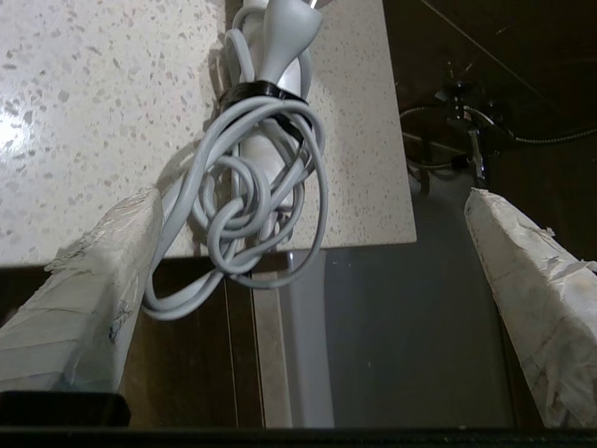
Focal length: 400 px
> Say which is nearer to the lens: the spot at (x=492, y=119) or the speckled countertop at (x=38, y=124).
speckled countertop at (x=38, y=124)
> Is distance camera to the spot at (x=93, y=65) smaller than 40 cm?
yes
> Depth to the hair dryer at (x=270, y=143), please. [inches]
8.1
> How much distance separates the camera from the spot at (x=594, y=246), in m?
0.838
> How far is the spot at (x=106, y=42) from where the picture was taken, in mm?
191
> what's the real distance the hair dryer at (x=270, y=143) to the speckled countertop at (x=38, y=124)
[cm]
10.5
